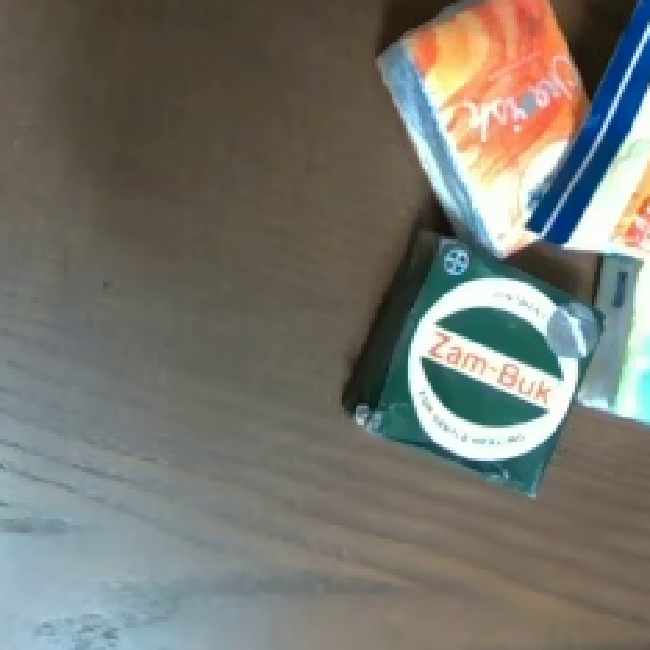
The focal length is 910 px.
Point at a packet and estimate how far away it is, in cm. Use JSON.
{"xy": [479, 73], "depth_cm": 26.5}
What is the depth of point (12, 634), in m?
0.261
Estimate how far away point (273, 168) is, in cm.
28.0
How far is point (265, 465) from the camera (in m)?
0.280
